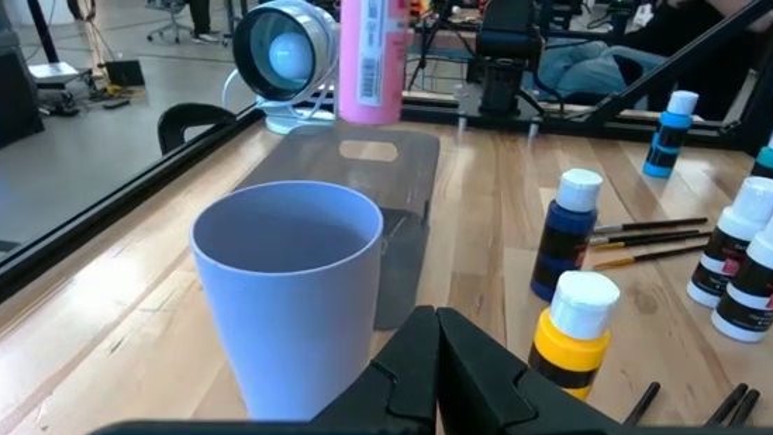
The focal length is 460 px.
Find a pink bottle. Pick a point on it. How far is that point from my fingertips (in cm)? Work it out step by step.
Where the fingertips would meet: at (437, 337), depth ≈ 11.0 cm
Pink bottle: at (372, 23), depth ≈ 31.1 cm
Forward = object depth − fingertip depth = 31.1 − 11.0 = 20.1 cm
Right of the fingertips ≈ -2.6 cm
Down from the fingertips ≈ -18.0 cm
Straight-line distance = √(forward² + right² + down²) = √(20.1² + (-2.6)² + (-18.0)²) = 27.1 cm
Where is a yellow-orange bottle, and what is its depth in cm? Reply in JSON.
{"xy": [572, 337], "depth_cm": 20.7}
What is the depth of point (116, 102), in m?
3.74
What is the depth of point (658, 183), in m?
0.56
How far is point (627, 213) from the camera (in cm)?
49.0
